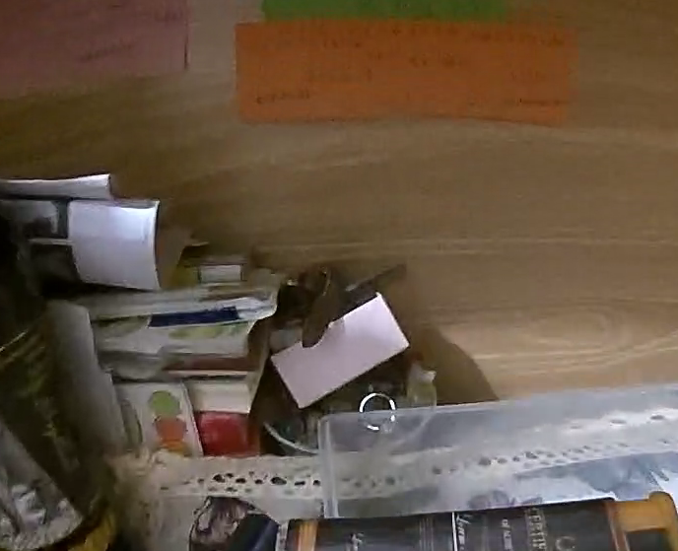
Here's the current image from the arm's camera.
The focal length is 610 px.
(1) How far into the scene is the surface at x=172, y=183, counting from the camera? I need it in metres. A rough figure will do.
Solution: 0.37 m
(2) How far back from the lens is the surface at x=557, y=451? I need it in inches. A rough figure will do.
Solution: 14 in
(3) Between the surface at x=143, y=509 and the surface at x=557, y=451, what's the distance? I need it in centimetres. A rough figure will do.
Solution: 26 cm
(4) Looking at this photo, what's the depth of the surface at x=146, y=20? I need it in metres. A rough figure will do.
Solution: 0.33 m
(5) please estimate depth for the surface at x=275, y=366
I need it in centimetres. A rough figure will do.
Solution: 33 cm
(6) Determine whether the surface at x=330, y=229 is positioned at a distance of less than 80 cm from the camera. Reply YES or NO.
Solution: YES
